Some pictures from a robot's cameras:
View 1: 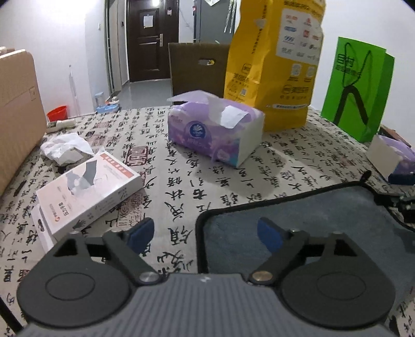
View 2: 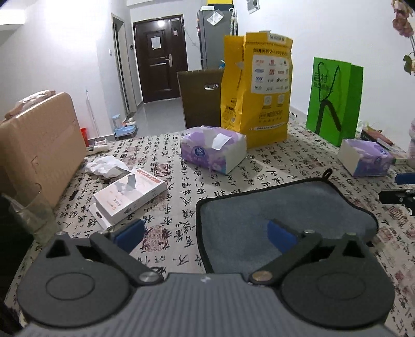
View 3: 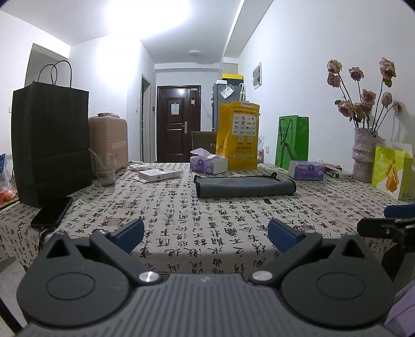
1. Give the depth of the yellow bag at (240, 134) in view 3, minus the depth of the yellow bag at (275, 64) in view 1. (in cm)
54.0 cm
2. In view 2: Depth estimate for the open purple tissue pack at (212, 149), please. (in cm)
39.4 cm
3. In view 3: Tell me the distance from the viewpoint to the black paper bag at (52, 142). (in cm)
38.2 cm
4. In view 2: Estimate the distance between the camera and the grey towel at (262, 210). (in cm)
30.4 cm
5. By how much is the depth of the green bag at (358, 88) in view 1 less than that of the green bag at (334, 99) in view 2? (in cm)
11.4 cm
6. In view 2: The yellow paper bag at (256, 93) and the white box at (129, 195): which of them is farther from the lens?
The yellow paper bag
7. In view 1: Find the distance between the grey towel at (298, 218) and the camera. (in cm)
18.9 cm
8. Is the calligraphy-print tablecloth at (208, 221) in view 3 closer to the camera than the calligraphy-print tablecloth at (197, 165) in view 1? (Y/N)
N
